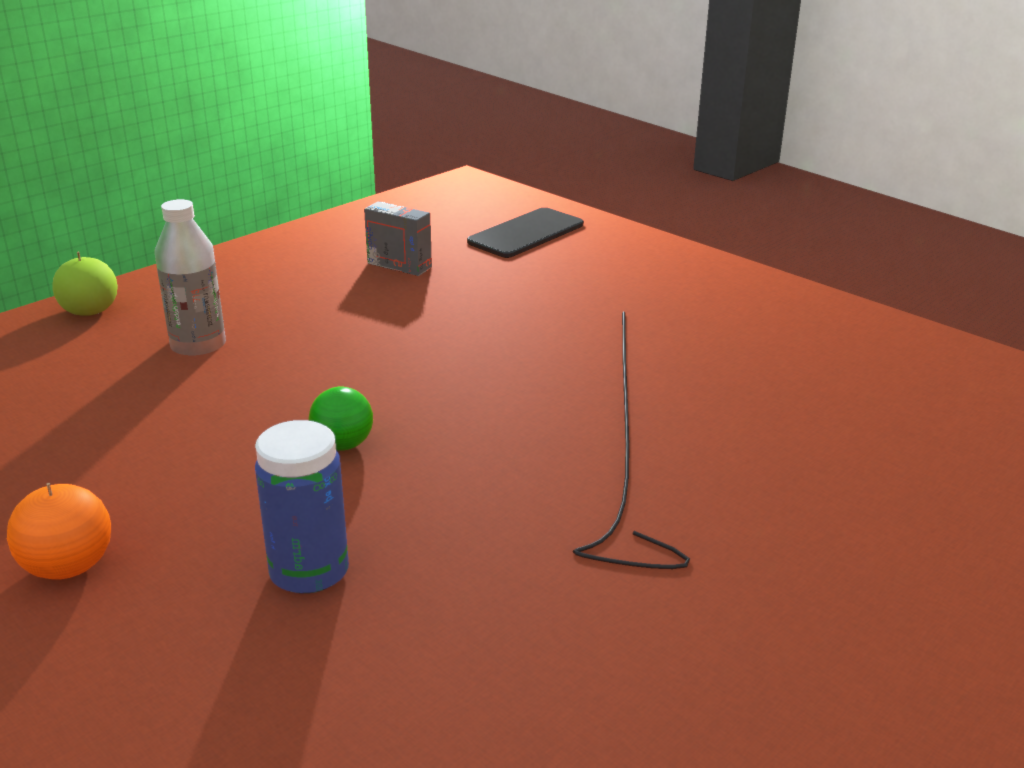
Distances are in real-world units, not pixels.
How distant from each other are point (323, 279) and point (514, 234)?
26.2 centimetres

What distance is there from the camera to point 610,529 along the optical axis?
88.4 cm

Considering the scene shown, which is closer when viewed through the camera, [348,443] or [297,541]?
[297,541]

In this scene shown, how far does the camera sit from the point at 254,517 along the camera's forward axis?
0.899 metres

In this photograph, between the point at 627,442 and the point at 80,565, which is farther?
the point at 627,442

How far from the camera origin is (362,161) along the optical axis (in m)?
1.840

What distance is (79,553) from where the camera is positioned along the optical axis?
803 mm

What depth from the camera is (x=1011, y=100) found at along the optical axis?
9.769ft

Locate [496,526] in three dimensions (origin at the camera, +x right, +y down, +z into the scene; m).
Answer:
(-0.013, 0.116, 0.891)

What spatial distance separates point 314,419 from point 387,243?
41.3cm

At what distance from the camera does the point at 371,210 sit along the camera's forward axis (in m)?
1.310

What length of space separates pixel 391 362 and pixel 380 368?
0.64 inches

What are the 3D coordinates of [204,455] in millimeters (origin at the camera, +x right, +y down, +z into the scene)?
(-276, 64, 978)

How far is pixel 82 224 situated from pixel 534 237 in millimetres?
636

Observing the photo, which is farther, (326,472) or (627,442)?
(627,442)

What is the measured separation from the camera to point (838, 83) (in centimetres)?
336.3

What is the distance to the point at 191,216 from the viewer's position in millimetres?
1090
